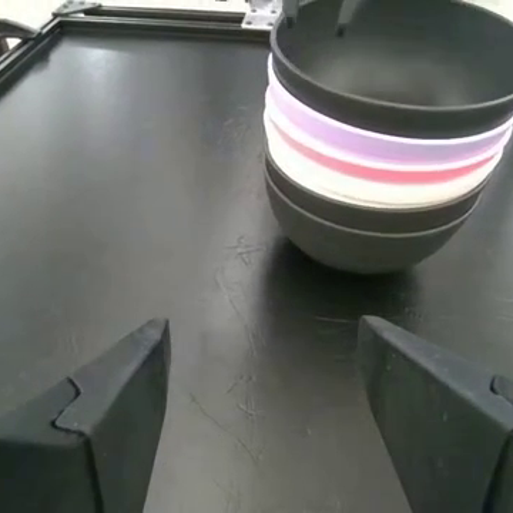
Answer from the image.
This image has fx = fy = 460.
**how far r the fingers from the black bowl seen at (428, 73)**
11.5 inches

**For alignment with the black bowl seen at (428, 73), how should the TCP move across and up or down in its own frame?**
right by 5.2 inches; up by 2.7 inches

